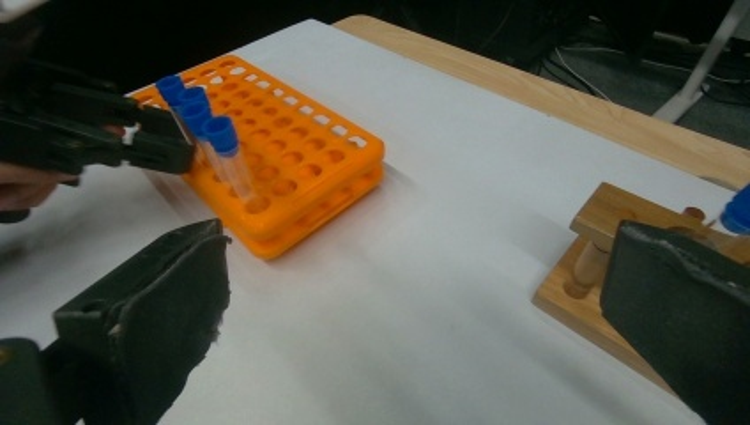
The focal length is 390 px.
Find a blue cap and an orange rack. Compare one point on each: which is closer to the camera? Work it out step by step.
Blue cap: pixel (220, 133), depth: about 20.2 cm
Orange rack: pixel (310, 154), depth: about 29.0 cm
Depths: 20.2 < 29.0
Closer to the camera: blue cap
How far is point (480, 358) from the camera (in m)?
0.227
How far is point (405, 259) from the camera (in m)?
0.279
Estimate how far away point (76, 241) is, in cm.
31.2
